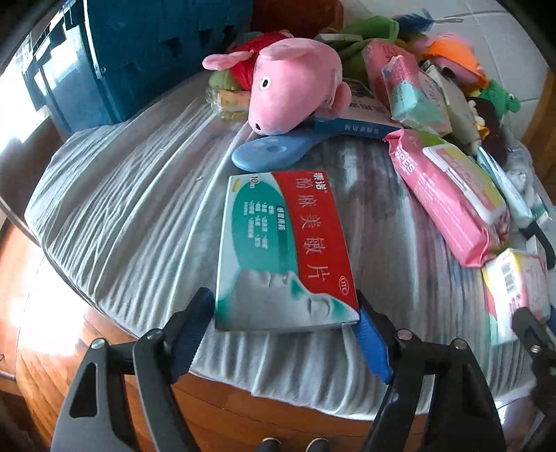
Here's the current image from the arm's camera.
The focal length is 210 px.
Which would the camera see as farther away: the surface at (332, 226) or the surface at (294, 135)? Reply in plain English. The farther one is the surface at (294, 135).
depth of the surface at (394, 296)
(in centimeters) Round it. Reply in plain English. I'd say 12 cm.
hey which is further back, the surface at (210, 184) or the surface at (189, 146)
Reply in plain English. The surface at (189, 146), I'd say.
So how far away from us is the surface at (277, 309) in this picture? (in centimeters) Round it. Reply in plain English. Close to 10 cm.
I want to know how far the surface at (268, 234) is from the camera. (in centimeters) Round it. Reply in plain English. 12 cm, roughly.
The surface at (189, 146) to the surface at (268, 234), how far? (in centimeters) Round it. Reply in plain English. Looks like 15 cm.
